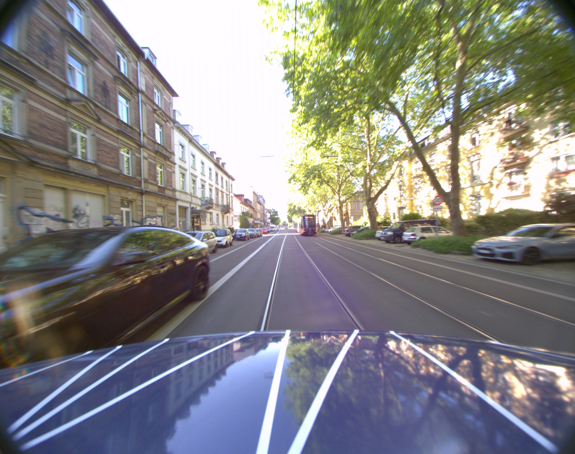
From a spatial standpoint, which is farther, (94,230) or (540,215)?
(540,215)

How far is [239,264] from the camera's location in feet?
31.4

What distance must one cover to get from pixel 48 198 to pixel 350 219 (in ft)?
205

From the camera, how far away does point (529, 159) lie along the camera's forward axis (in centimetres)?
1724

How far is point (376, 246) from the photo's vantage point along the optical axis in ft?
54.8

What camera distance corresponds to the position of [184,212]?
22.8 metres

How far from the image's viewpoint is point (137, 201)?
15.2 metres

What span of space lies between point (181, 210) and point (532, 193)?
3268cm

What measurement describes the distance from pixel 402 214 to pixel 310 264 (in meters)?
32.7

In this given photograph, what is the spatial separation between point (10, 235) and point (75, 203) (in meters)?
3.30

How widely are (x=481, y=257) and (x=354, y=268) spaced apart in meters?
5.58

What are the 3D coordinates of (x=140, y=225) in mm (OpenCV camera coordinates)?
(-11328, -300, 15418)

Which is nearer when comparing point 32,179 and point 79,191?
point 32,179

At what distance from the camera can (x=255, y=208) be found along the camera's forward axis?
7231cm

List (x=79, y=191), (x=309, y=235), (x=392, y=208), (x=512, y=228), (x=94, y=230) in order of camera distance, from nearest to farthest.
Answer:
(x=79, y=191)
(x=94, y=230)
(x=512, y=228)
(x=309, y=235)
(x=392, y=208)

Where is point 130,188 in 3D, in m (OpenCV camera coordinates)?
(-11.11, -2.84, 14.15)

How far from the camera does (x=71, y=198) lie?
10.8 m

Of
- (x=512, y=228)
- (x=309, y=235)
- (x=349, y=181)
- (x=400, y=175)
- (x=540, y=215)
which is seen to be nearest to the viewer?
(x=540, y=215)

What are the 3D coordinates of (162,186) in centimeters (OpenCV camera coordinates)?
(-1150, -389, 1844)

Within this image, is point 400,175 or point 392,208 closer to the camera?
point 400,175

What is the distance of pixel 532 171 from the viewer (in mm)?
17061

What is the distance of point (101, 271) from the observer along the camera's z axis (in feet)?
9.61

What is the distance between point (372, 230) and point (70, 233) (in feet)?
81.3
